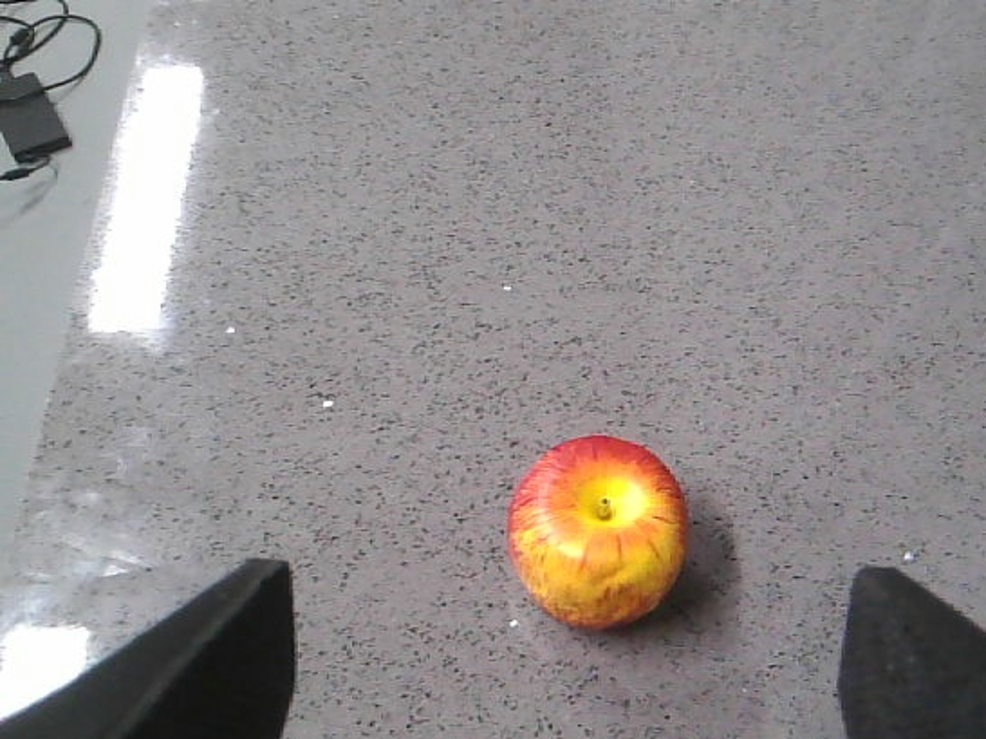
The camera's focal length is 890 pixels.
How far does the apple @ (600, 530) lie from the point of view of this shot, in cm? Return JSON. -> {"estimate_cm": 33.6}
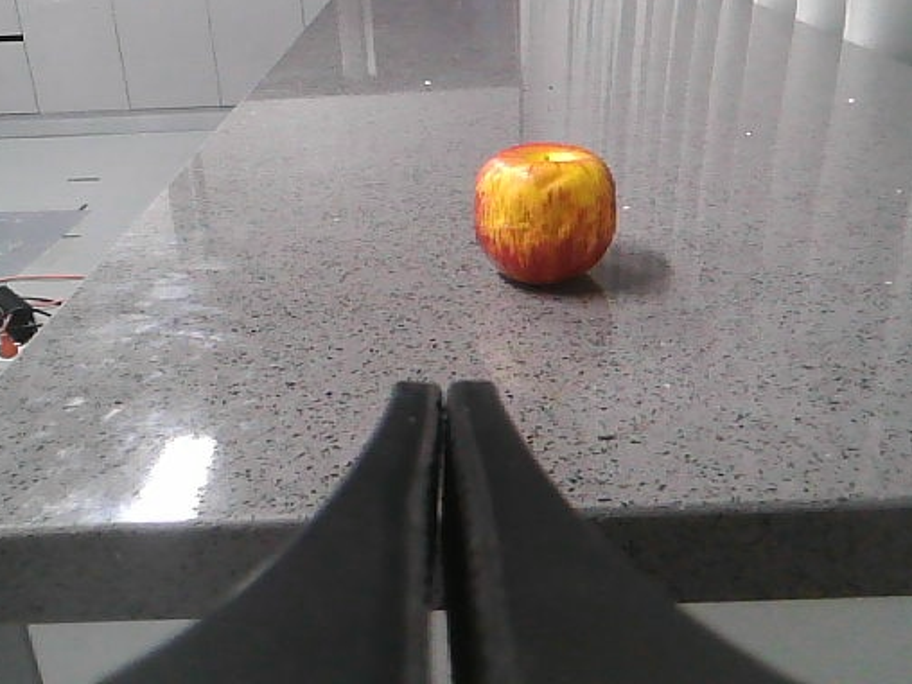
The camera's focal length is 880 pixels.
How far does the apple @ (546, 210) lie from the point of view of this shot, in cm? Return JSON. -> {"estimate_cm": 41.9}
